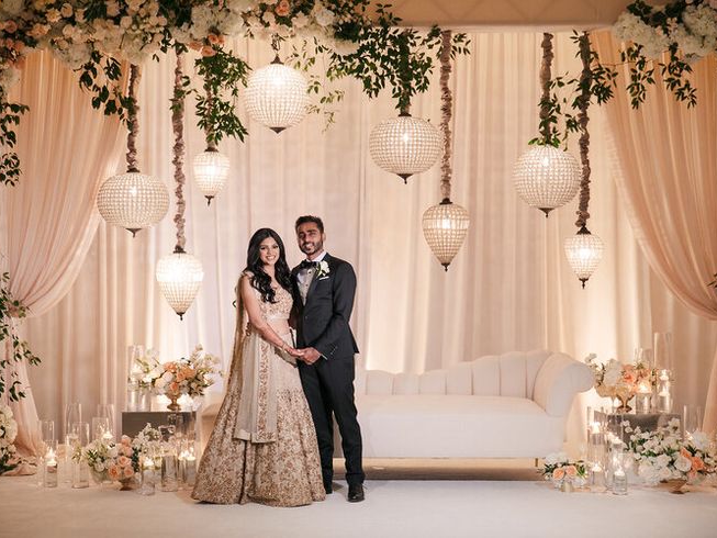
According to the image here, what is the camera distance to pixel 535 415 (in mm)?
6331

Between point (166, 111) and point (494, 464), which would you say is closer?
point (494, 464)

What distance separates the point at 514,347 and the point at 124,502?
394 centimetres

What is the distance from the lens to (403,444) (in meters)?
6.34

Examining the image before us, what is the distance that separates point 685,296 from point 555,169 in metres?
1.55

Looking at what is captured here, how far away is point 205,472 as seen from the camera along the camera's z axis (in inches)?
220

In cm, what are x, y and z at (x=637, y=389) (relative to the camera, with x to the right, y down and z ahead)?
(183, 79, 674)

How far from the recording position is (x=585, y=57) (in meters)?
6.61

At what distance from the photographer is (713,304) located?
703 cm

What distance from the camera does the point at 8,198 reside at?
23.2 ft

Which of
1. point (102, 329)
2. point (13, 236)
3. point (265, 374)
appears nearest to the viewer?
point (265, 374)

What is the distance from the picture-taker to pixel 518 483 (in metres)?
6.27

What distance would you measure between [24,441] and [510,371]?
3.35 meters

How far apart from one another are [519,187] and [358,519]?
7.81 ft

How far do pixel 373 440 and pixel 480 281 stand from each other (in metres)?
2.64

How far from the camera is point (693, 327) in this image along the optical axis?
27.7ft

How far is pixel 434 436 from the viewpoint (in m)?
6.34

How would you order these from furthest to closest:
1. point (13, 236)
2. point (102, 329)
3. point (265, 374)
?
point (102, 329)
point (13, 236)
point (265, 374)

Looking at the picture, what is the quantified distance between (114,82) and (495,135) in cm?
323

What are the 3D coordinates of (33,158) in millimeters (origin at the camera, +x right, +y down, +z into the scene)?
(-2279, -774, 7169)

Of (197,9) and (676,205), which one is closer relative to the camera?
(197,9)

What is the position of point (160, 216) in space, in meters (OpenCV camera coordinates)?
(-1.26, -0.33, 6.54)

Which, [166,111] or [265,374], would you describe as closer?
[265,374]
